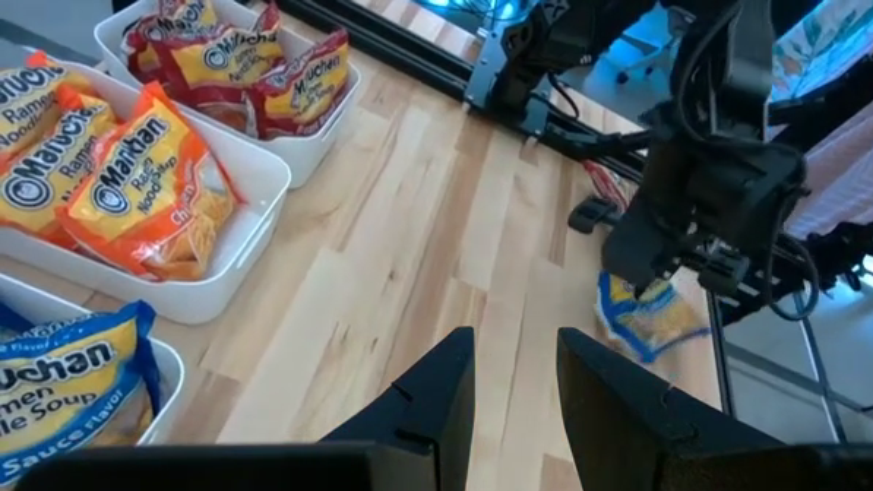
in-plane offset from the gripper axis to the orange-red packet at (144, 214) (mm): 236 left / 20 down
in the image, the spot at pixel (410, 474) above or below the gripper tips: below
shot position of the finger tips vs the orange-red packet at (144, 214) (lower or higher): lower
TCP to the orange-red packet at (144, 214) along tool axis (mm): 218
